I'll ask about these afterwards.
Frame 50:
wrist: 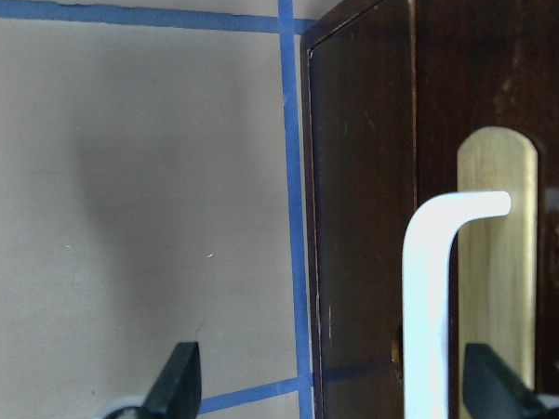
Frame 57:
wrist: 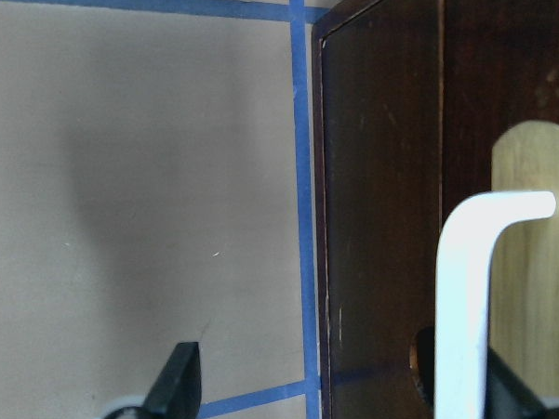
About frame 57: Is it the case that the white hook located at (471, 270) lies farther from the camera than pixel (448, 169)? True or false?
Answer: false
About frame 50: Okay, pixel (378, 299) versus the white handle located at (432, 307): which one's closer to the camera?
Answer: white handle located at (432, 307)
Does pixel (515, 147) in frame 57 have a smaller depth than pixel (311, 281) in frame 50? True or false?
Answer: true
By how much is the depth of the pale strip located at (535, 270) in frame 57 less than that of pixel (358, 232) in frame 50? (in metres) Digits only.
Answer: 0.101
